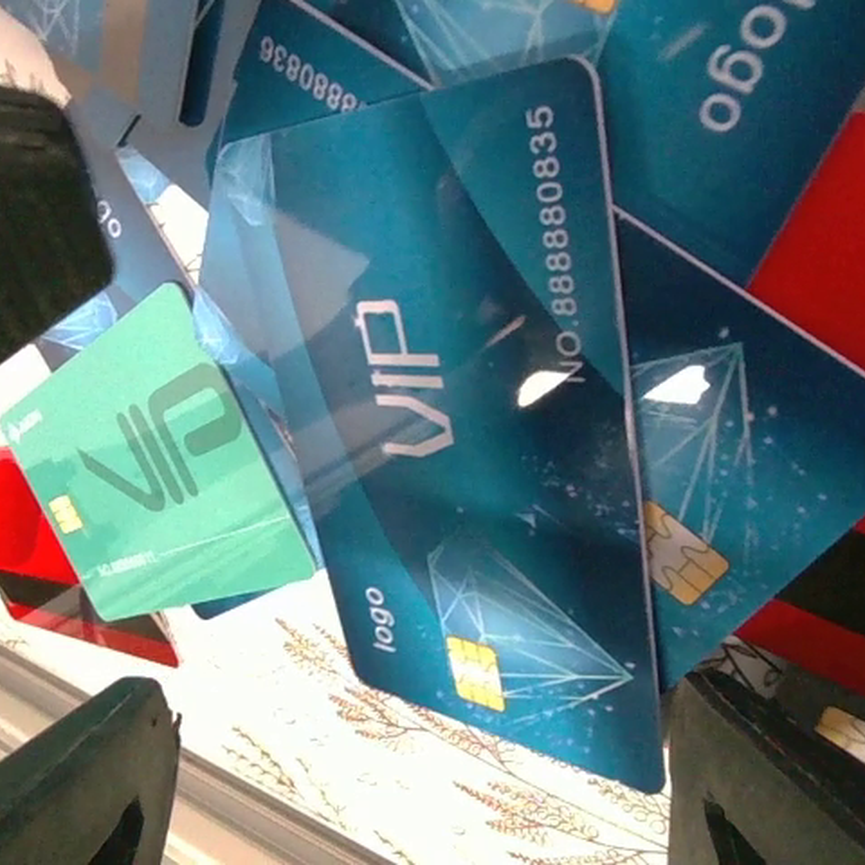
A graduated filter darkens the photo progressively toward its bottom edge. Which of the blue card marked VIP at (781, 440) or the red card at (33, 572) gets darkened more?
(1) the red card
(2) the blue card marked VIP
1
When laying out callouts, which side of the green card at (172, 518), right or left, is nearer the gripper?
(1) right
(2) left
1
If you had to point to where the blue card marked VIP isn't, would you point left or right of centre?
(1) left
(2) right
1
If the blue card marked VIP should be pushed away from the green card at (172, 518), do the fingers go on its left or right side in the camera image?
(1) left
(2) right
1
In a left-to-right scan of the image, is the red card at (33, 572) met after or before the midpoint?
(1) before
(2) after
1
In a depth visualization where nearer surfaces are drawn brighter, which would appear brighter, the blue card marked VIP or the red card at (33, 572)?
(1) the blue card marked VIP
(2) the red card
1
